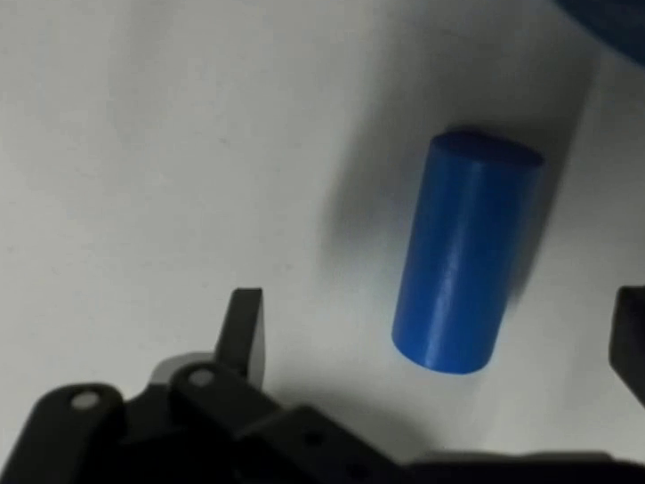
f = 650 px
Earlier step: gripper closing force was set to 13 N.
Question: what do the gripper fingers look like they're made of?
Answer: They look like black plastic or dark-coated metal.

Question: distance from camera to the spot seen at x=466, y=252, in cm?
Answer: 16.2

Question: Depth to the spot at x=361, y=403, please. Give it in cm.
Answer: 21.2

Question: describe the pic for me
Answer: A wrist camera view shows a blue cylinder on a pale surface between two dark gripper fingers, with part of another dark blue object at the top right corner.

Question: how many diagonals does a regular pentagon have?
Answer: Five

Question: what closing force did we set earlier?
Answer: The gripper closing force was set to 13 N.

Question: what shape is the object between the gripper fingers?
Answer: A cylinder

Question: Tell me the depth offset from the spot at x=136, y=434 to the spot at x=592, y=91. Give it in cm.
Answer: 6.2

